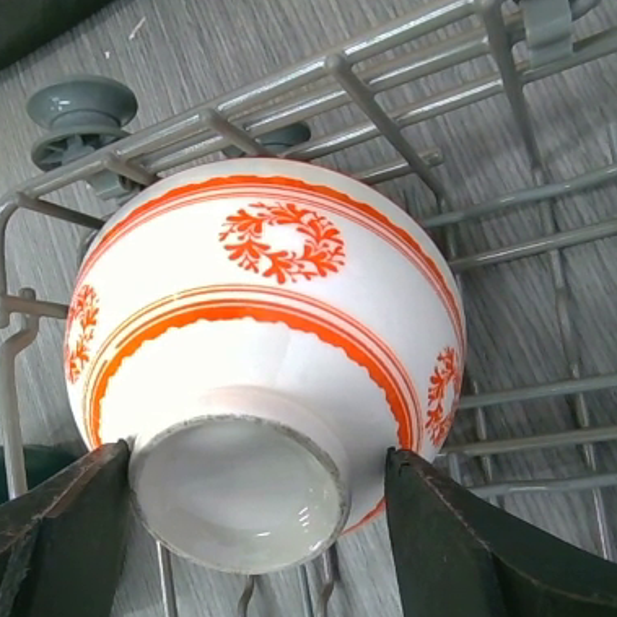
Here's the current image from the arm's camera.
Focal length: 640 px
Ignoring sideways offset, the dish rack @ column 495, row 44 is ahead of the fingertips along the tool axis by 1.8 inches.
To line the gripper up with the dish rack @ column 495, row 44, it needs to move 1.8 inches right.
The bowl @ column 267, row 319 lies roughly 1.4 inches from the fingertips.
